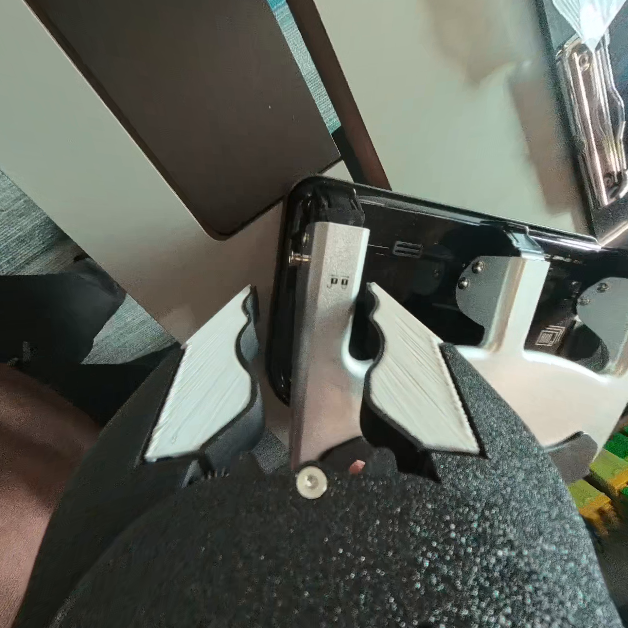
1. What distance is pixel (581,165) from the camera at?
About 19.4 cm
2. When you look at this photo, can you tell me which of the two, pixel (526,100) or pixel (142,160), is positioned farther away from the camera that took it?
Pixel (526,100)
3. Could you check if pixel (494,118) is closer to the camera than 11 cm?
No
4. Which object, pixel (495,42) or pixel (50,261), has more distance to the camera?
Pixel (50,261)
